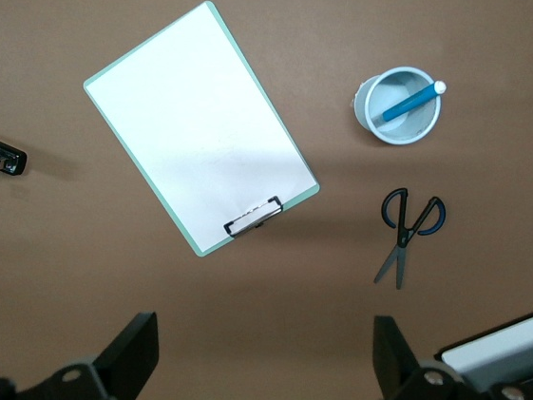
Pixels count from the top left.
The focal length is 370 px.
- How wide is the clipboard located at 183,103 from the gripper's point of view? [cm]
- It's about 22.1 cm across.
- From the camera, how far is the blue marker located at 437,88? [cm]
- 41.1 cm from the camera.
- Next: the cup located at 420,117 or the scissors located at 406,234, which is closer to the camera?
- The cup is closer to the camera.
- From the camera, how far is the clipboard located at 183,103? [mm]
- It's about 529 mm away.
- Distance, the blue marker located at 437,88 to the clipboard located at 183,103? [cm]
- Straight line: 34.1 cm.
